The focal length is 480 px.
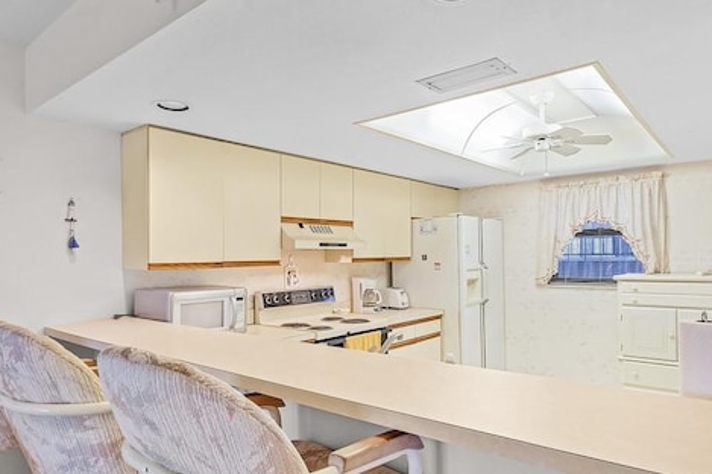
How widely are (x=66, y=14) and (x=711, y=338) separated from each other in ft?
8.70

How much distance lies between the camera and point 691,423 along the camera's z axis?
2.98 feet

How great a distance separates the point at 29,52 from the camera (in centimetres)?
249

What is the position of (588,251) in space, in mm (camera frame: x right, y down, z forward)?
(2192, 141, 4442)

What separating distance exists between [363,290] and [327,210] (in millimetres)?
951

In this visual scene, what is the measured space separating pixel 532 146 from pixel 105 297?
2.73 m

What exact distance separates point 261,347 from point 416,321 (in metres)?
2.38

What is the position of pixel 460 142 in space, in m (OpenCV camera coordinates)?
(0.78, -0.70, 3.58)

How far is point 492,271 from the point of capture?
468cm

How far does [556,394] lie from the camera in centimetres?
112

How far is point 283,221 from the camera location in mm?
3356

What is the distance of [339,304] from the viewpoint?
4198mm

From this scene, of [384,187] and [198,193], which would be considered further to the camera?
[384,187]

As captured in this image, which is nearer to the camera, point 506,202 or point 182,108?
point 182,108

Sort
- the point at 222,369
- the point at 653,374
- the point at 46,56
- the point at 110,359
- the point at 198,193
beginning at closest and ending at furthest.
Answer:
1. the point at 110,359
2. the point at 222,369
3. the point at 46,56
4. the point at 198,193
5. the point at 653,374

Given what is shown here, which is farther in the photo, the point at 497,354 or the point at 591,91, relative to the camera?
the point at 497,354

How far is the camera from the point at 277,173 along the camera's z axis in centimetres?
331

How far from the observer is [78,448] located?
4.20 ft

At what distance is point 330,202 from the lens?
12.1 ft

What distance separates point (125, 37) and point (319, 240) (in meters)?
1.92

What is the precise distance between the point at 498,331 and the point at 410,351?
4.35 ft

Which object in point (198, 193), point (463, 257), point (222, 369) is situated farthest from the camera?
point (463, 257)

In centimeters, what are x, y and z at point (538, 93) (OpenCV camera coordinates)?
(127, -99, 334)
